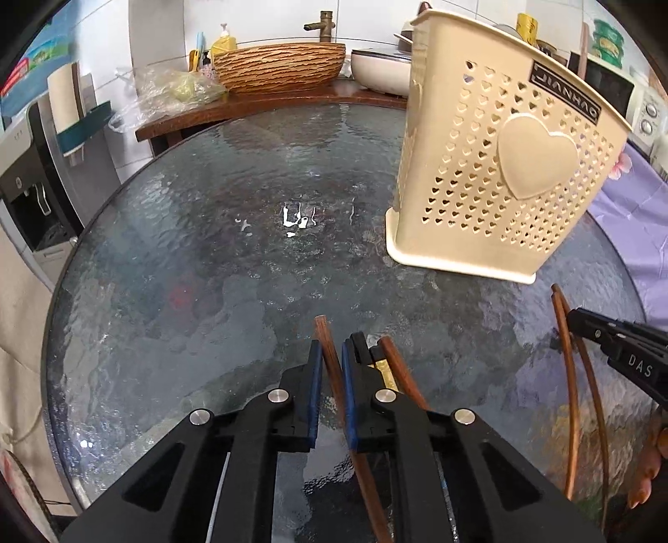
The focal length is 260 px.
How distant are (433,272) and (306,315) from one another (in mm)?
93

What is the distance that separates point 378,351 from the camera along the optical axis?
131 millimetres

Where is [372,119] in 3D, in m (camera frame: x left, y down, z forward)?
(-0.071, -0.294, 0.395)

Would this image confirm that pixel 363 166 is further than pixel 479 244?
Yes

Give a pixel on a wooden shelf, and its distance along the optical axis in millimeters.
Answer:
(266, 105), 491 millimeters

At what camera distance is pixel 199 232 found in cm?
19.0

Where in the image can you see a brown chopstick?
[327,355]

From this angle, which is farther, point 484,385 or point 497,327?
point 497,327

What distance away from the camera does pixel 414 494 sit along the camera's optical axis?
0.133 feet

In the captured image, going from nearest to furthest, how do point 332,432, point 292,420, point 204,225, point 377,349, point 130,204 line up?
point 292,420
point 332,432
point 377,349
point 204,225
point 130,204

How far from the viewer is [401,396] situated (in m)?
0.079

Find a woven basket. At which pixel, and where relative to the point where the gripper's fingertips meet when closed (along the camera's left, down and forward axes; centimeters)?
(279, 67), offset (12.9, -54.7, 31.5)

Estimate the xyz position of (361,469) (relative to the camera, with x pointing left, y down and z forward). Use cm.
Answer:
(-1.3, 8.6, 9.4)

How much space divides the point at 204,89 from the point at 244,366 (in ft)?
2.374

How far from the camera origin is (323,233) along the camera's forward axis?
0.627 ft

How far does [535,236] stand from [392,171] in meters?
0.171

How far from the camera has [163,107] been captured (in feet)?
1.510

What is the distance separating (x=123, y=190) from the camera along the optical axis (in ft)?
0.797

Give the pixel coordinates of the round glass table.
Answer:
(208, 259)

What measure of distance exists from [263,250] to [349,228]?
2.66 inches

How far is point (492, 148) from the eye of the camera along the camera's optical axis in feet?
0.316

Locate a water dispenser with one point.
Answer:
[29,188]

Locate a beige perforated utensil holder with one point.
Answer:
(501, 167)
